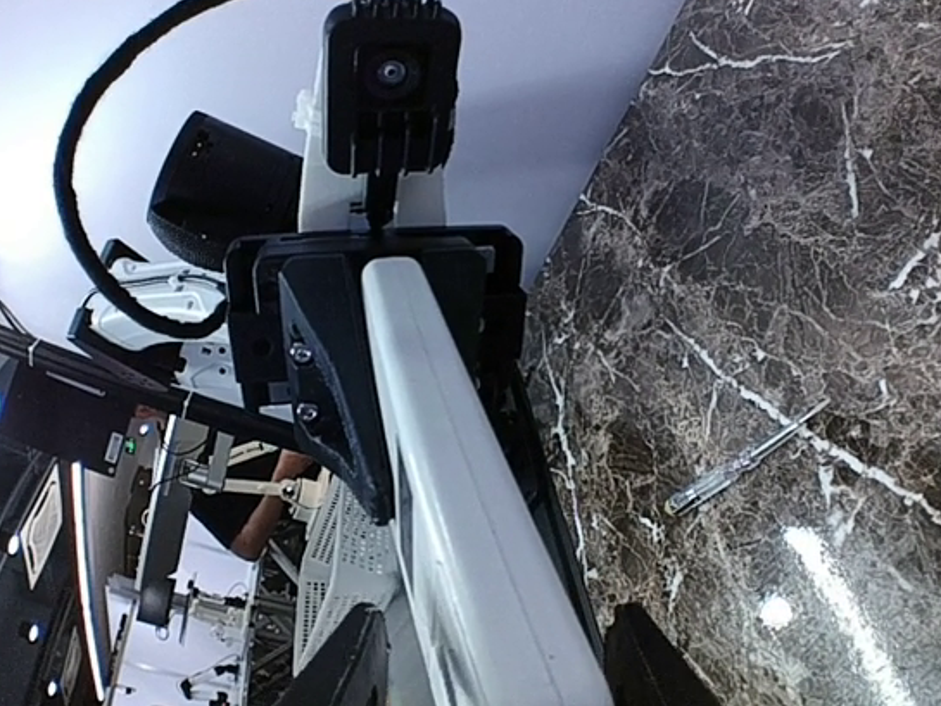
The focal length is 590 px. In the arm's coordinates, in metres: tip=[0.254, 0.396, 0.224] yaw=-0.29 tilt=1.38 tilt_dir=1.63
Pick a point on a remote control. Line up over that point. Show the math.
Remote control: at (461, 520)
Spot straight below the gripper: (498, 631)
Offset right in the picture ≈ 0.017 m, ignoring height (the point only appears left of the landing spot because of the viewpoint)
Offset up in the picture ≈ 0.011 m
Picture right, in the arm's axes = (cos(yaw), sin(yaw)) = (cos(-0.29), sin(-0.29)) = (0.958, -0.286)
Picture up, in the arm's axes = (-sin(yaw), cos(yaw)) = (0.286, 0.958)
Move = offset right * picture right + offset up * picture up = 0.017 * (0.958, -0.286) + 0.011 * (0.286, 0.958) = (0.019, 0.006) m
Goal = tip + move = (0.254, 0.396) + (0.019, 0.006) = (0.273, 0.402) m
Length of the move = sqrt(0.019^2 + 0.006^2) = 0.01992 m
Lined up before the move (within 0.02 m)? 0.01992 < 0.02, so yes
